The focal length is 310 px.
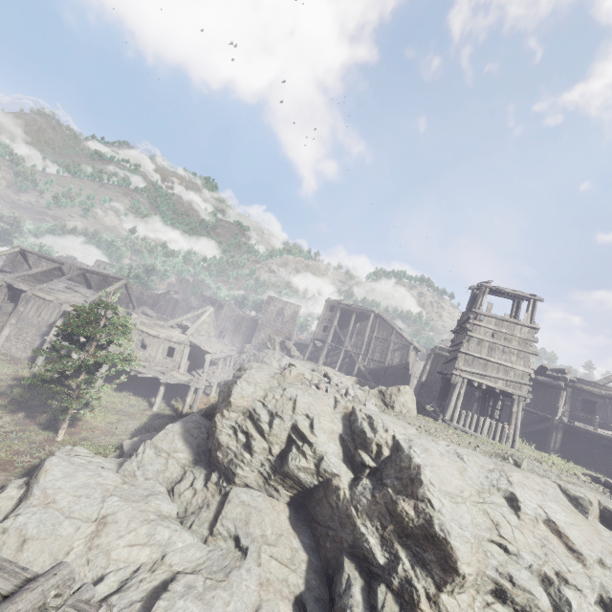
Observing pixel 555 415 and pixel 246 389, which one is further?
pixel 555 415

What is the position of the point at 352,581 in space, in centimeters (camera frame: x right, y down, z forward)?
(124, 739, 820)

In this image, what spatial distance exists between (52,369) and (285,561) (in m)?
13.2

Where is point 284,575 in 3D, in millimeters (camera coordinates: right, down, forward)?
(-632, 7903, 8984)

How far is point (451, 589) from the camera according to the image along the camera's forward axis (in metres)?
7.31

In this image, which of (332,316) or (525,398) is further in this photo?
(332,316)

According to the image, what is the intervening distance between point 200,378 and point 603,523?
76.7 feet

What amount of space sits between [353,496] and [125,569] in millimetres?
6643

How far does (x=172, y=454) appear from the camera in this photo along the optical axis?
1267 centimetres

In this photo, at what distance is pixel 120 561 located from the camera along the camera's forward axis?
337 inches

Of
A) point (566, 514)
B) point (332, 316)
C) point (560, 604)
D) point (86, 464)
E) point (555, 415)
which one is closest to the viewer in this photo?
point (560, 604)

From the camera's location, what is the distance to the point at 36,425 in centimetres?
1642

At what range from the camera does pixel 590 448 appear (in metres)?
19.5

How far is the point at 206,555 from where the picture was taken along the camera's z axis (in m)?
9.21

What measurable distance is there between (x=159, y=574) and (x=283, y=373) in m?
7.58

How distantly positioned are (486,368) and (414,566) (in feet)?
38.8

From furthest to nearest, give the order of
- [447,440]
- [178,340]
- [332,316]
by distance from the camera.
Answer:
1. [332,316]
2. [178,340]
3. [447,440]

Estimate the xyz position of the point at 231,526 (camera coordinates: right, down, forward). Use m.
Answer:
(-2.41, 7.17, 9.96)

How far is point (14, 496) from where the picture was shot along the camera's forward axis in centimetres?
1010

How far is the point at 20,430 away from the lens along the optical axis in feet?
50.8

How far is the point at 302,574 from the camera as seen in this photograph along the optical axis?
9.12 metres

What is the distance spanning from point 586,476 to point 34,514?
21.3 meters

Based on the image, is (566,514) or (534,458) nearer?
(566,514)
